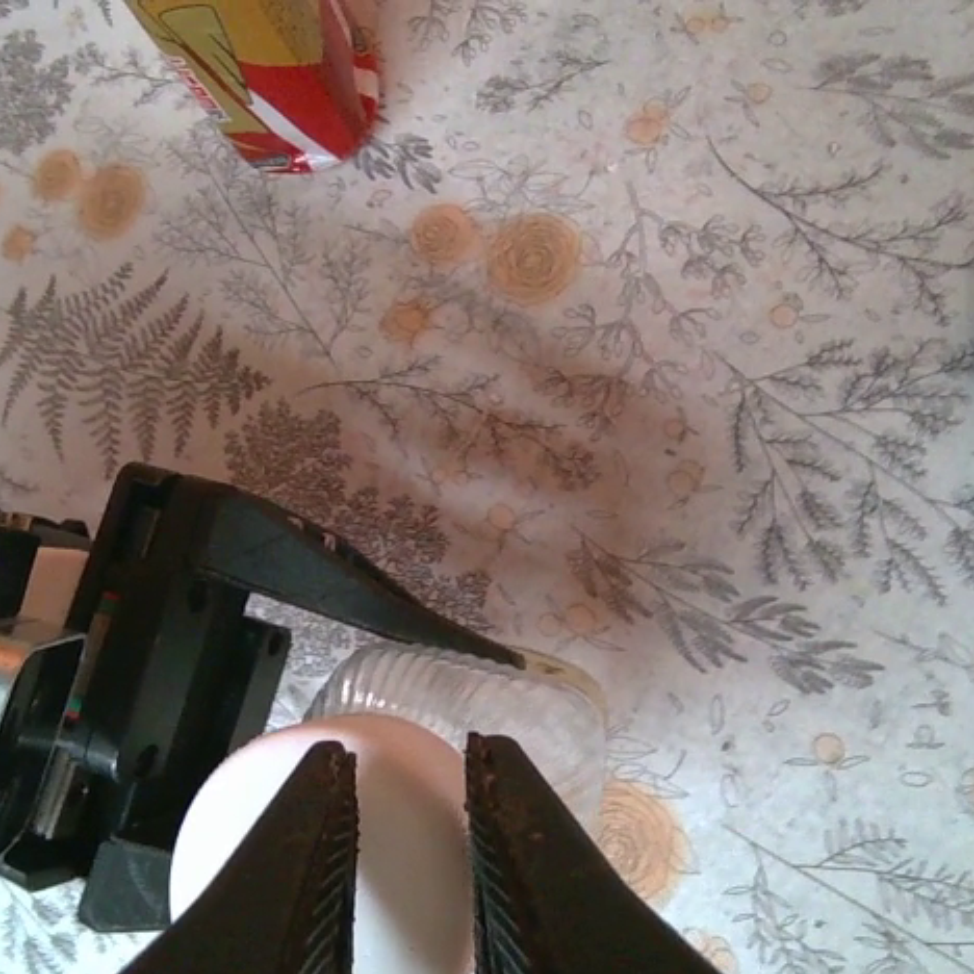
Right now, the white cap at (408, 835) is 8 millimeters from the gripper tips.
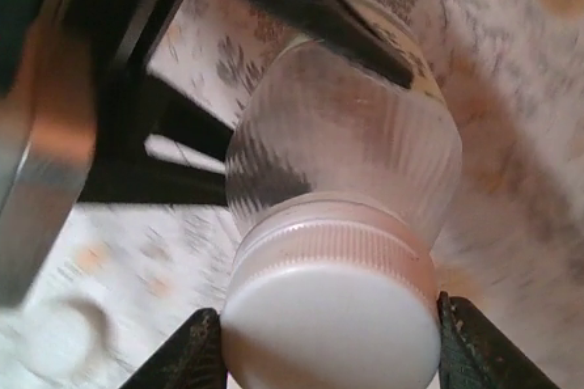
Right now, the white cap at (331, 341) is 12 millimeters from the gripper tips.
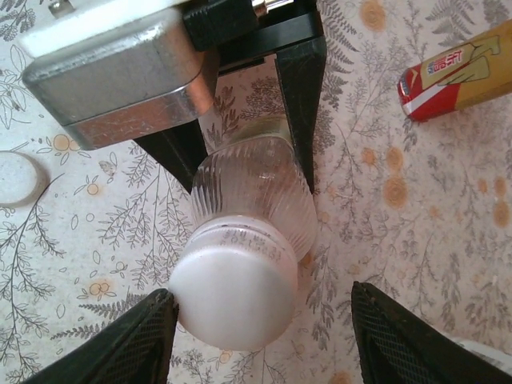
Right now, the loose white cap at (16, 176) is 213 millimeters from the gripper tips.
